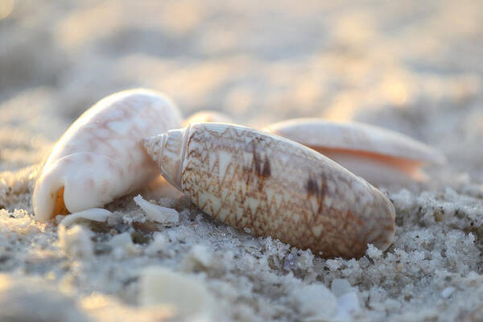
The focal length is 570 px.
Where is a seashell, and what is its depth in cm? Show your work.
Location: (274, 188)
Opposite edges: (146, 140), (392, 234)
Size in pixels = sqrt((392 - 146)**2 + (234 - 140)**2) = 263 px
Real size ~ 4.7 cm
Distance = focal length * real size / size in pixels = 570 * 4.7 / 263 = 10.2 cm
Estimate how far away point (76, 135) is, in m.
0.108
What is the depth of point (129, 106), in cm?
11.8
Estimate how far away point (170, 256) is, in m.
0.090
